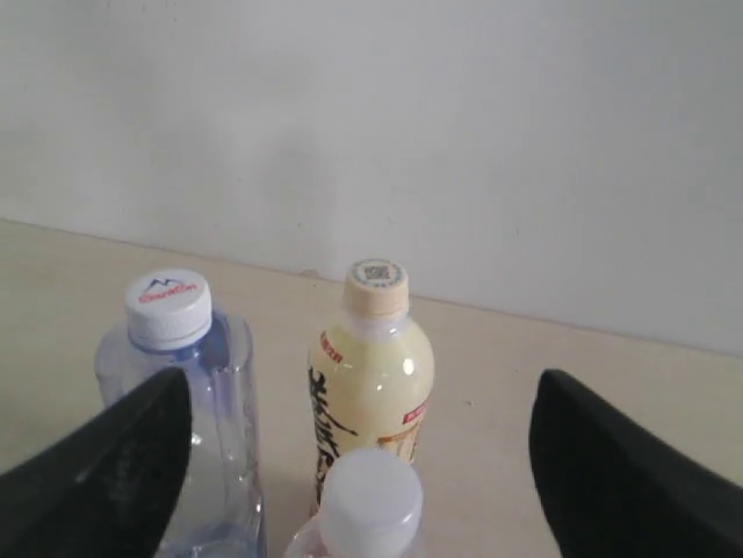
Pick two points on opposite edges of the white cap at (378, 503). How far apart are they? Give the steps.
Physical size ≈ 3.1 cm
Edges: (322, 503), (422, 503)
Apparent size = 422 - 322 = 100 px
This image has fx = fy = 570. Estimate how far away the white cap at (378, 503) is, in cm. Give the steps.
Distance from the camera = focal length · physical size / apparent size = 570 · 3.1 / 100 = 17.7 cm
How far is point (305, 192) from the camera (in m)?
0.59
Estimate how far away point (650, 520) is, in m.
0.07
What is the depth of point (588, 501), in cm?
8.9
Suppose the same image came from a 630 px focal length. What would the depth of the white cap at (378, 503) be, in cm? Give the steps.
Distance from the camera = focal length · physical size / apparent size = 630 · 3.1 / 100 = 19.5 cm
